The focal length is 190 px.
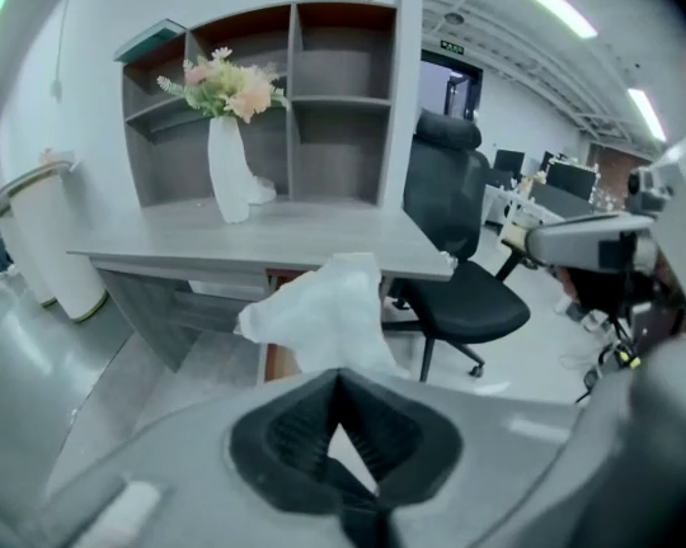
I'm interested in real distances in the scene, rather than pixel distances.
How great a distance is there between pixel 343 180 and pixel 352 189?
4.1 cm

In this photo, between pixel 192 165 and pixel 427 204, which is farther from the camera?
pixel 427 204

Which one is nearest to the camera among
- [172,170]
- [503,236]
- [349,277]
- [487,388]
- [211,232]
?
[349,277]

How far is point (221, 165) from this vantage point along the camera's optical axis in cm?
28.9

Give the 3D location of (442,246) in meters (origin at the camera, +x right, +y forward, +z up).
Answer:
(0.496, 0.898, 0.136)

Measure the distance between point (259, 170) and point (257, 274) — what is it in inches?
17.76

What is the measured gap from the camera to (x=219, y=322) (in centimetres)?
64.9

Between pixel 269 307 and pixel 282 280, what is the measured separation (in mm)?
219

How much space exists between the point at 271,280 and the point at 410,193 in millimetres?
735

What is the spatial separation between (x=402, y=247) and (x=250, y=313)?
0.851ft

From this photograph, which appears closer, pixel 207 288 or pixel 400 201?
pixel 400 201

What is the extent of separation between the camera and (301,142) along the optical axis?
1.678 ft

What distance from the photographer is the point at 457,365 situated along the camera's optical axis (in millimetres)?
863

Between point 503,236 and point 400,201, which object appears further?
point 503,236

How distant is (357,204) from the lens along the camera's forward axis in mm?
531

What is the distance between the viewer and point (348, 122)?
48.3 centimetres

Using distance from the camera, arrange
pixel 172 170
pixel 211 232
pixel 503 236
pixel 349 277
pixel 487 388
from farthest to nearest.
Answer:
pixel 503 236, pixel 487 388, pixel 172 170, pixel 211 232, pixel 349 277

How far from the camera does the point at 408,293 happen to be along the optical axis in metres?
0.685

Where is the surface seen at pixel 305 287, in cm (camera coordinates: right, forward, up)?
(-2.4, 12.2, -0.9)

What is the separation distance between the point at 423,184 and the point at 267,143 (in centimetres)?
65.9

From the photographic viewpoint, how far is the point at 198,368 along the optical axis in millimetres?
719

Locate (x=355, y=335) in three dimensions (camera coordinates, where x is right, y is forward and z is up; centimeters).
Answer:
(0.8, 11.9, -3.9)

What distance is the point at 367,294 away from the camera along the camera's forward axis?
0.123 meters
